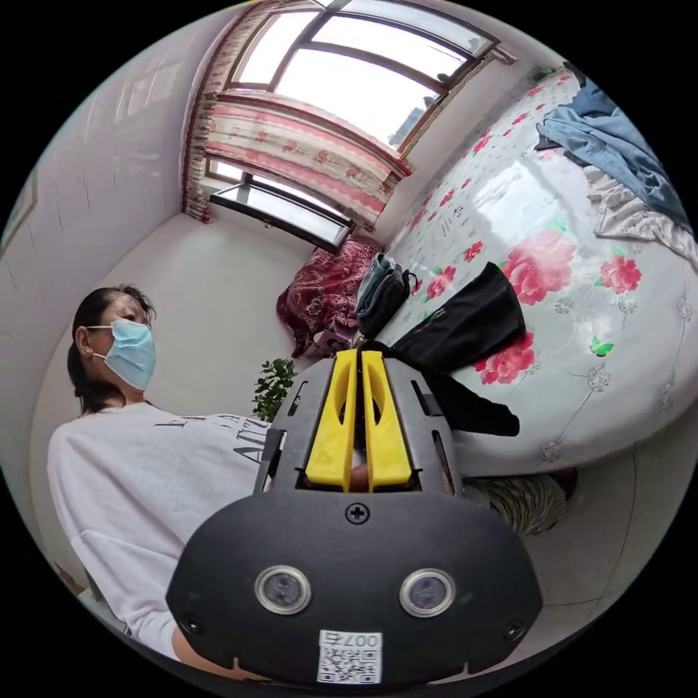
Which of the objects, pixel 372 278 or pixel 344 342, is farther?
pixel 344 342

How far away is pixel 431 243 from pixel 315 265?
1077mm

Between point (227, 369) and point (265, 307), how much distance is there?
65.6 cm

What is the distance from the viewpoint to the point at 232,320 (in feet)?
4.989

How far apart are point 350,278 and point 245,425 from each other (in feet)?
4.755

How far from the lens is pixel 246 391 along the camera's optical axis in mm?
1375

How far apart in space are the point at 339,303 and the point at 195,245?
5.856 feet

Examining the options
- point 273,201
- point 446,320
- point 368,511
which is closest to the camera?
point 368,511

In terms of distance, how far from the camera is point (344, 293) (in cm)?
148.3

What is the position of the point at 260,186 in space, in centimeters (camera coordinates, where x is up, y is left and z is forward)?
(184.7, 98.1, 163.8)

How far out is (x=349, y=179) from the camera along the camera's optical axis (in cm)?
137.4

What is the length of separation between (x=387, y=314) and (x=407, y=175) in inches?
53.29

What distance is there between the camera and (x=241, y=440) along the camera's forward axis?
0.244 m

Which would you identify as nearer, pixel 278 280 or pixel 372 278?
pixel 372 278

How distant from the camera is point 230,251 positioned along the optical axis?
1.739 meters

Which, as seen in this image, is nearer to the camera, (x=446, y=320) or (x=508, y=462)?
(x=508, y=462)

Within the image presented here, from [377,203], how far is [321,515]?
2034 millimetres

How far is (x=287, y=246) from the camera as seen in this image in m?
2.018

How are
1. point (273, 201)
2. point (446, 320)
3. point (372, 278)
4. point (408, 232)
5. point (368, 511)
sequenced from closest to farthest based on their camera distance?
point (368, 511) < point (446, 320) < point (372, 278) < point (408, 232) < point (273, 201)

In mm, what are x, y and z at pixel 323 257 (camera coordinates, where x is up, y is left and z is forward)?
(877, 244, 1690)

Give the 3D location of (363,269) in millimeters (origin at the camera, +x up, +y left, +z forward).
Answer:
(736, -108, 1640)

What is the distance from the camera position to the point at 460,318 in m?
0.435

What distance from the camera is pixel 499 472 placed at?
23.8 centimetres
